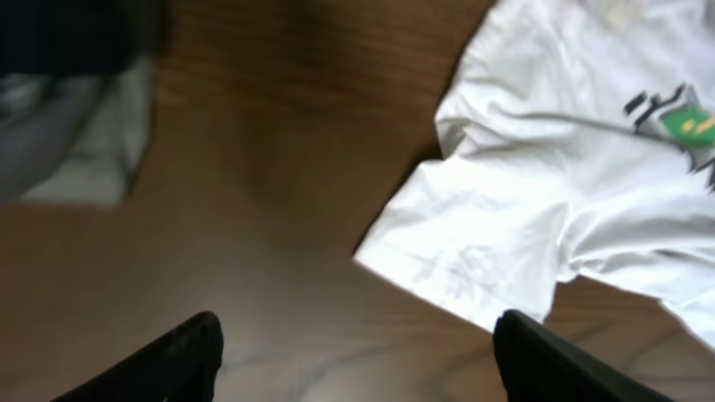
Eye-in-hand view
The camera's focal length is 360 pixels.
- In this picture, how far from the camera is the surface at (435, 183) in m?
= 0.296
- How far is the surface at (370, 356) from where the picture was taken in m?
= 0.281
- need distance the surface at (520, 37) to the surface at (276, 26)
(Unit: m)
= 0.212
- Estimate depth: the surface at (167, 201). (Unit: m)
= 0.252
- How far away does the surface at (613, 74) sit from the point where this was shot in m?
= 0.345
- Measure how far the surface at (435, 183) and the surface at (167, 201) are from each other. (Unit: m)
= 0.201
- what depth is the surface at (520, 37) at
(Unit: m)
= 0.322
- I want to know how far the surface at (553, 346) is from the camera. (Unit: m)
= 0.071
